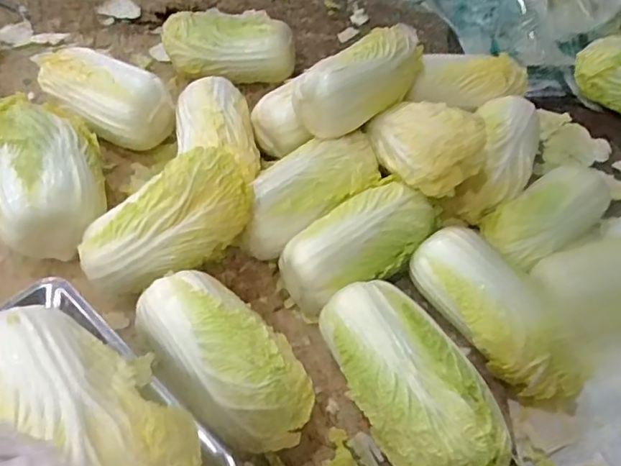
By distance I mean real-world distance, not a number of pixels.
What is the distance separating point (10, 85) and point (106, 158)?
22.5 centimetres

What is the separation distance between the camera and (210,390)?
0.458 m

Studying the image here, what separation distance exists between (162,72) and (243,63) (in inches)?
5.60

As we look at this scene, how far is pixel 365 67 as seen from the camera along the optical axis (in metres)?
0.631

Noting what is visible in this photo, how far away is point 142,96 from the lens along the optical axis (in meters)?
0.688

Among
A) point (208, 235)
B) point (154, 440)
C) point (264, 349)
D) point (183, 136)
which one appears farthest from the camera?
point (183, 136)

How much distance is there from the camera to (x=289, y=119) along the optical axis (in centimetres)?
67.4

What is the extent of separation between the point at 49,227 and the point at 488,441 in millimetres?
457

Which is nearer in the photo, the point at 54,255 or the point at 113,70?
the point at 54,255

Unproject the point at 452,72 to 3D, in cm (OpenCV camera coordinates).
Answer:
(18.6, -21.0, 74.3)

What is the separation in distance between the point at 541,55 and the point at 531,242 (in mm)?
420

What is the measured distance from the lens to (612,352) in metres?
0.585

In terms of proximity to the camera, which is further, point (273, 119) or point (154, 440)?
point (273, 119)

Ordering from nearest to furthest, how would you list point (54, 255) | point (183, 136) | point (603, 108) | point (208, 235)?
point (208, 235), point (54, 255), point (183, 136), point (603, 108)

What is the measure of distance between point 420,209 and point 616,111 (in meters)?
0.451

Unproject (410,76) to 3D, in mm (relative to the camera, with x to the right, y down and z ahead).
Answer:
(126, -198, 716)

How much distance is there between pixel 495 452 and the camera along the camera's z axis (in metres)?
0.447

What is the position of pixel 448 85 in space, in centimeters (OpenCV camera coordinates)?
(18.2, -19.5, 74.7)

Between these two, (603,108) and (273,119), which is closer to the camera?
(273,119)

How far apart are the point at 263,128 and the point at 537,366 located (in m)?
0.412

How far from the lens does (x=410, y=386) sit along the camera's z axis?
0.468 metres

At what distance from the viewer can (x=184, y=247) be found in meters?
0.541

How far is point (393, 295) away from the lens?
528 millimetres
